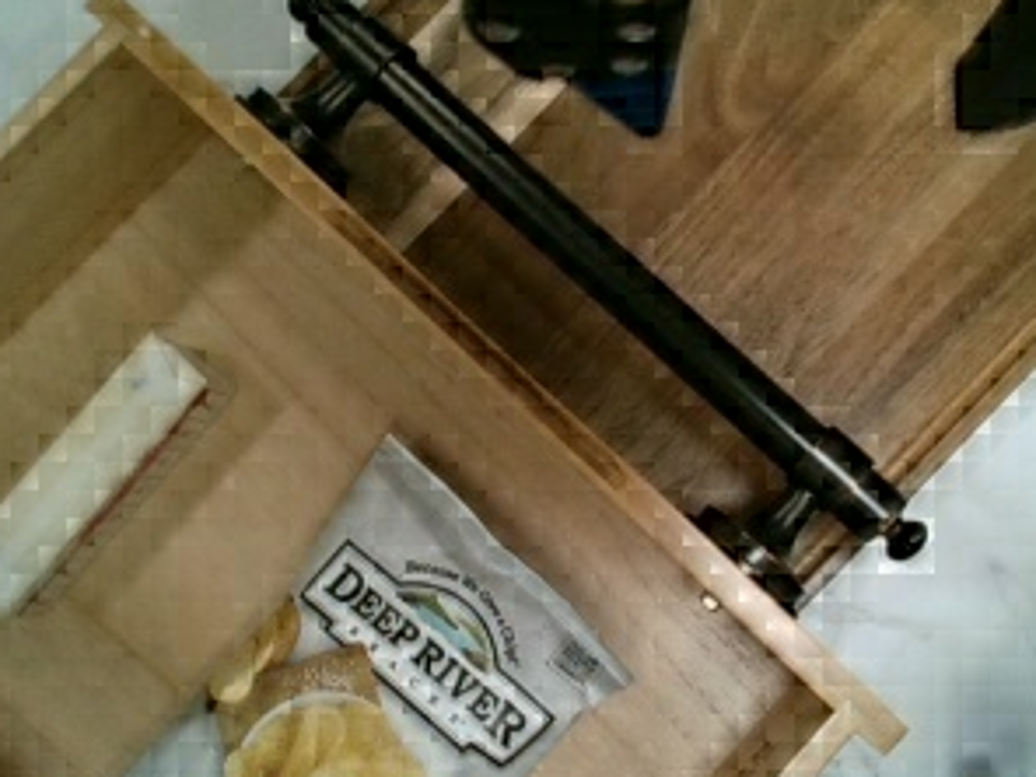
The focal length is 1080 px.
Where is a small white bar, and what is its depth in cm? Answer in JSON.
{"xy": [78, 474], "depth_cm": 40.1}
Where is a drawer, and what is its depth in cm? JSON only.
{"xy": [281, 390], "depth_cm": 43.7}
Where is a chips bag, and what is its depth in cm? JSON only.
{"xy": [400, 670], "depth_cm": 38.6}
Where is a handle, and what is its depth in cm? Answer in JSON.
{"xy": [614, 285], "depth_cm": 38.0}
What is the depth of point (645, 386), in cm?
44.4
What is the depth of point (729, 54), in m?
0.462
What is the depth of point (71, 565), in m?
0.414
